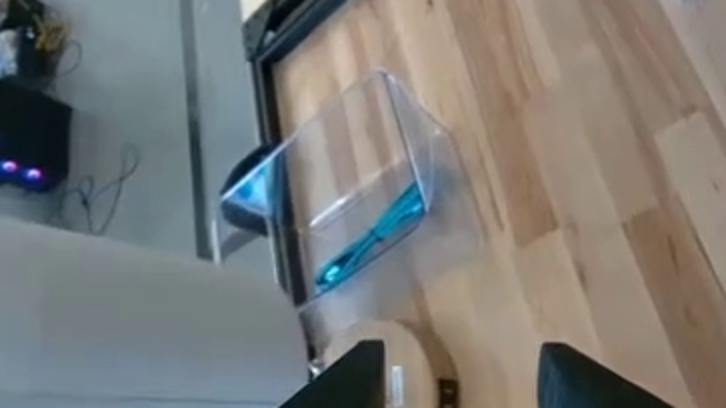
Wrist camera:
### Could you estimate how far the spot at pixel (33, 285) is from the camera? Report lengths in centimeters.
28.9 centimeters

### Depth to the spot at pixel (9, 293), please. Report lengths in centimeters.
27.8 centimeters

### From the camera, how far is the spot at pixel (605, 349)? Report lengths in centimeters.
43.6 centimeters

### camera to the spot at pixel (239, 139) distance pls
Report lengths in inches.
104.4 inches

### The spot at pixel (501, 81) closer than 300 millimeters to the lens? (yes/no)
no

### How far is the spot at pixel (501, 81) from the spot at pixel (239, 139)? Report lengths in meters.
2.166 meters

